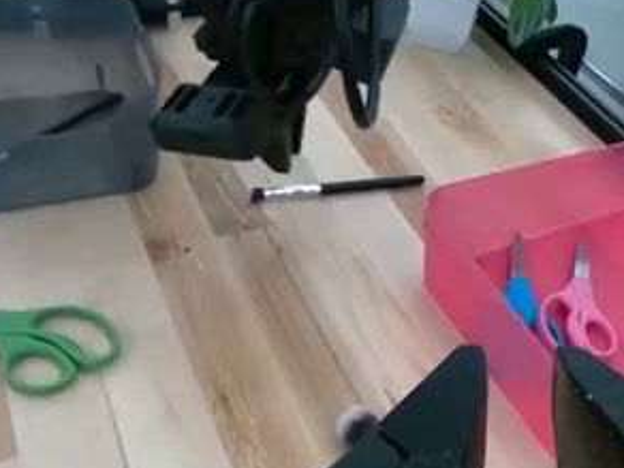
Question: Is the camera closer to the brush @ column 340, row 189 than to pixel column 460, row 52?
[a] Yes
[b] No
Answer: [a] Yes

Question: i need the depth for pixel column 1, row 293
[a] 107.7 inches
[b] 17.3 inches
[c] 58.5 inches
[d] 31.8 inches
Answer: [b] 17.3 inches

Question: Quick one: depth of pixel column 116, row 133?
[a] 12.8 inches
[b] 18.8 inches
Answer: [b] 18.8 inches

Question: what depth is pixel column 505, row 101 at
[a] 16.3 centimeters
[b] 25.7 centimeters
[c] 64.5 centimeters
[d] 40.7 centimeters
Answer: [c] 64.5 centimeters

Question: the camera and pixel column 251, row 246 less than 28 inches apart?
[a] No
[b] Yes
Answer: [b] Yes

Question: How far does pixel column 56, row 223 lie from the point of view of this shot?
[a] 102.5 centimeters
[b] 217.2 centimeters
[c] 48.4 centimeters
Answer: [c] 48.4 centimeters

